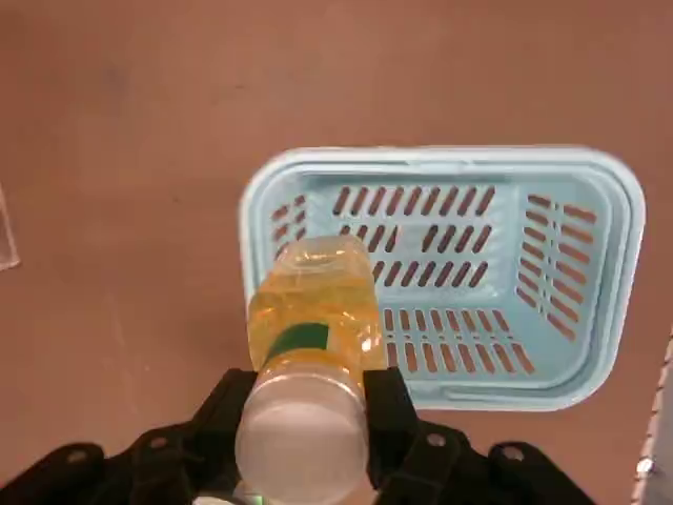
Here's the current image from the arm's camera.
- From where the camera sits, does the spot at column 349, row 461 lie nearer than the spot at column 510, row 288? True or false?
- True.
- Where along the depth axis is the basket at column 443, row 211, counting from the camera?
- 50 centimeters.
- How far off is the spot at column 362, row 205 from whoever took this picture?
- 50 centimeters.
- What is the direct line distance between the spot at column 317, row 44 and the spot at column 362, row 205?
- 19 centimeters.
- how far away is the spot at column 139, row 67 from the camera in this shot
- 47 centimeters.
